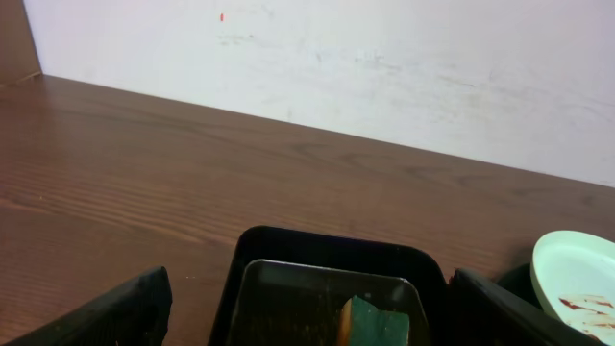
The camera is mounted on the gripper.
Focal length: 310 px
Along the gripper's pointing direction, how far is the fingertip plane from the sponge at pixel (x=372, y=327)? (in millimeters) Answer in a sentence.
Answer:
The forward offset of the sponge at pixel (x=372, y=327) from the gripper's fingertips along the gripper's axis is 87 millimeters.
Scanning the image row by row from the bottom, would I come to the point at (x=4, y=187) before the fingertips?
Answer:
No.
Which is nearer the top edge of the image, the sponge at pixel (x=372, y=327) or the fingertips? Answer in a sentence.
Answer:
The fingertips are closer to the top edge than the sponge at pixel (x=372, y=327).
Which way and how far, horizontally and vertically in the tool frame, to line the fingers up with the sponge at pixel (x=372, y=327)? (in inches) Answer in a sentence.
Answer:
In the gripper's own frame, pointing the fingers straight at the sponge at pixel (x=372, y=327) calls for a shift of 1.9 inches to the right and 5.2 inches down.
